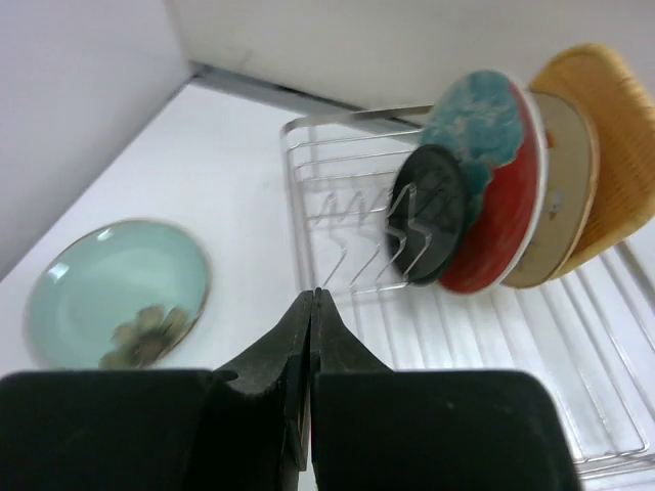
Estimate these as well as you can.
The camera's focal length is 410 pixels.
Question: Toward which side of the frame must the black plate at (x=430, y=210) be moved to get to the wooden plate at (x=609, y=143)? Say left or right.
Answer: right

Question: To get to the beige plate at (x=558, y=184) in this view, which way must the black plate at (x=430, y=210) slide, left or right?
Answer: right

